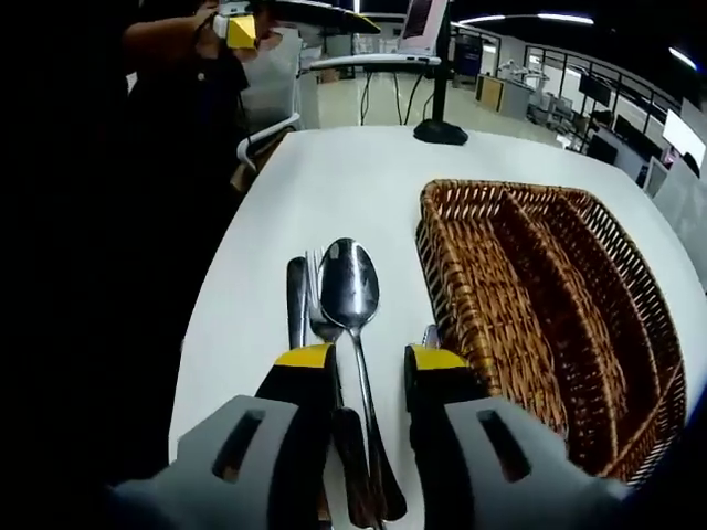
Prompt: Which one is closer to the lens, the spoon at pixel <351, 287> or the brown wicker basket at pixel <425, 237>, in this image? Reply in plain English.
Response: Between the spoon at pixel <351, 287> and the brown wicker basket at pixel <425, 237>, the one more in the foreground is the spoon.

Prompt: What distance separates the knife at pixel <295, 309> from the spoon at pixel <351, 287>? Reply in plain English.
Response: The segment joining the knife at pixel <295, 309> and the spoon at pixel <351, 287> has a length of 4.7 cm.

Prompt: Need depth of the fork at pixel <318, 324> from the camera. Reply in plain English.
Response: The distance from the camera to the fork at pixel <318, 324> is 15.1 cm.

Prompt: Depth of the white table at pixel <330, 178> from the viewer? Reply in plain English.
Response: The scene depth at the white table at pixel <330, 178> is 28.8 cm.

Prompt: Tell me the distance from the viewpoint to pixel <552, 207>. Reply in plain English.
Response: From where the picture was taken, pixel <552, 207> is about 19.9 cm away.

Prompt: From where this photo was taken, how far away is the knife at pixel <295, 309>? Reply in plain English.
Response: Measured from the camera, the knife at pixel <295, 309> is 16.1 cm away.

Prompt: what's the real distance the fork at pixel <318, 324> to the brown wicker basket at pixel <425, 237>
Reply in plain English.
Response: The distance separating the fork at pixel <318, 324> and the brown wicker basket at pixel <425, 237> is roughly 10.2 cm.

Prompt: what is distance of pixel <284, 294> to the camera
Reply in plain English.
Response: In camera coordinates, pixel <284, 294> has a depth of 17.2 cm.

